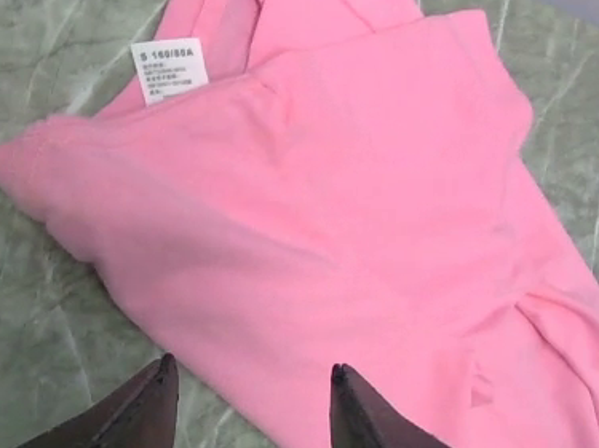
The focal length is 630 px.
Which horizontal direction in the frame leads the small white tag to the cloth seen at column 328, row 206? right
In the wrist camera image, which vertical direction is the cloth seen at column 328, row 206 from the small white tag? Reply with down or up. down
